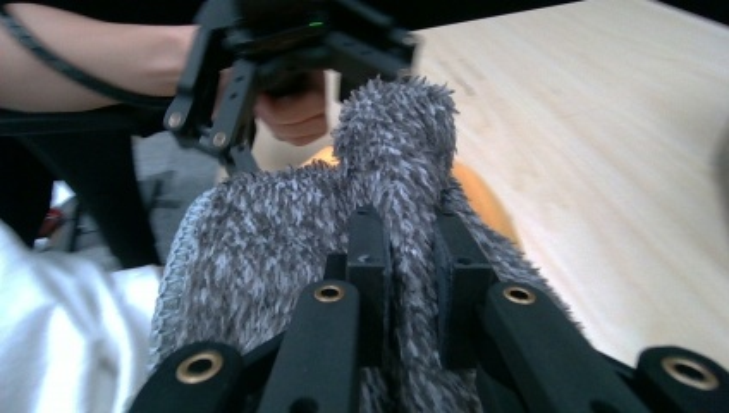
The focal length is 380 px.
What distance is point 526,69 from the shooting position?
1.384 feet

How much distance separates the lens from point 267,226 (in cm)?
10.3

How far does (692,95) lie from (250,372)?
1.510 feet

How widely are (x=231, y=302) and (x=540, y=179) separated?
0.27 metres

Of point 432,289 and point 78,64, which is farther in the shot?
point 78,64

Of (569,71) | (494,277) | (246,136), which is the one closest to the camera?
(494,277)

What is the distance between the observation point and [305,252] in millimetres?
96

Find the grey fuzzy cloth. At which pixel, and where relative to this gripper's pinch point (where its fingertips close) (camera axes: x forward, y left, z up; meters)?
(284,250), offset (-0.016, 0.029, -0.005)

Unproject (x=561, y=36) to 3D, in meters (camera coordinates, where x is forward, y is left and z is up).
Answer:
(0.474, -0.251, 0.216)

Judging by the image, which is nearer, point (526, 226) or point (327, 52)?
point (327, 52)

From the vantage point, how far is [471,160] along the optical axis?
31.5cm

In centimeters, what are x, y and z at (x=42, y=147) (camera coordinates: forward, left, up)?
(36.2, 31.5, 5.8)

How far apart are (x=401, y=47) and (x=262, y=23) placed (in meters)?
0.07

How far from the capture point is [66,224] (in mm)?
1270

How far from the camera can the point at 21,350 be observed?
23.3cm

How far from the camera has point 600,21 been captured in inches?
19.53

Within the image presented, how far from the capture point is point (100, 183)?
1.316 ft

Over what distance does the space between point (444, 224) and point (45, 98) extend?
1.205ft
